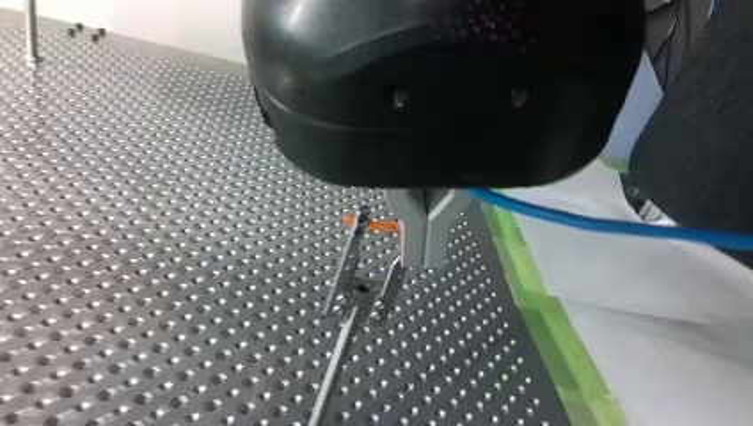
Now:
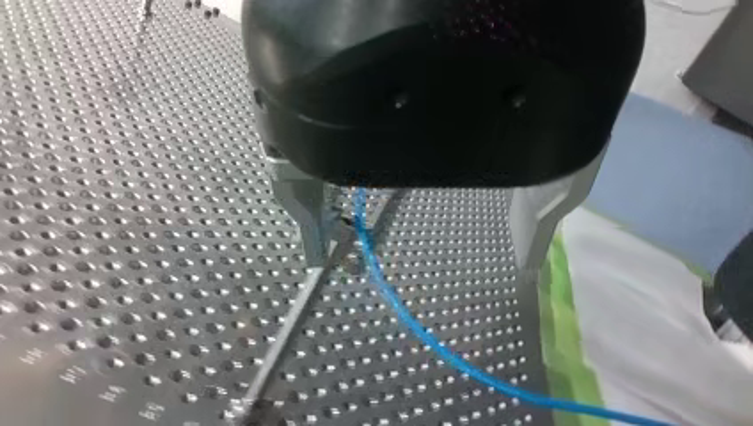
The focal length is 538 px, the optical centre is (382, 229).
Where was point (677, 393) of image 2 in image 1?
[624, 289]
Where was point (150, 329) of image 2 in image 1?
[203, 401]
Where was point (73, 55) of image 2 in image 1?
out of view
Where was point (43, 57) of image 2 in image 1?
out of view
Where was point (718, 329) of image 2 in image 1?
[640, 210]
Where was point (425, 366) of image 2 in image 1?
[429, 345]
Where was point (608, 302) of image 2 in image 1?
[550, 224]
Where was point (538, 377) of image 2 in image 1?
[518, 318]
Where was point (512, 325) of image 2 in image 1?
[483, 279]
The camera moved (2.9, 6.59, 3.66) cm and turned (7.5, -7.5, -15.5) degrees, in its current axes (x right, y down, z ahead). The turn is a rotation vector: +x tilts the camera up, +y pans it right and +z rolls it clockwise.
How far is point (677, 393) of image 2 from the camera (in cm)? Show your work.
Same point in image 1: (624, 289)
Lens distortion: small
Without the rotation = (624, 289) rotated by (-7.5, 7.5, 15.5) degrees = (685, 448)
Shift in y = 448 - 393 = 55 px
Pixels from centre = 448 - 229 = 219 px
Depth = (focal length × move down - pixels from centre × move ahead) / shift = (538 × 6.59 - 219 × 3.66) / 55 = (3545.42 - 801.54) / 55 = 2743.88 / 55 = 49.9 cm
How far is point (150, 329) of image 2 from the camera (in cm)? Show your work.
Same point in image 1: (203, 401)
Lens distortion: small
Without the rotation = (203, 401) rotated by (-7.5, 7.5, 15.5) degrees = (223, 427)
Shift in y = 427 - 329 = 98 px
Pixels from centre = 427 - 229 = 198 px
Depth = (focal length × move down - pixels from centre × move ahead) / shift = (538 × 6.59 - 198 × 3.66) / 98 = (3545.42 - 724.68) / 98 = 2820.74 / 98 = 28.8 cm
